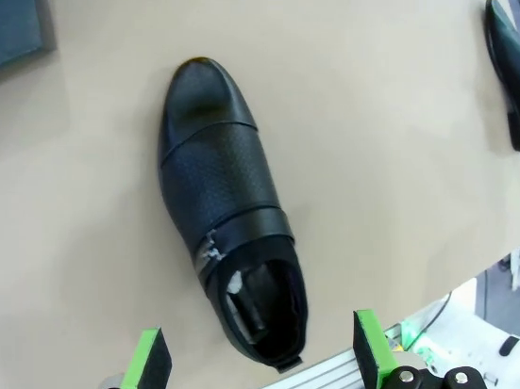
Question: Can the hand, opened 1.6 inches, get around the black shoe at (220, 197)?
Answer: No

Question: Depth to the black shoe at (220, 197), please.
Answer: ~257 millimeters

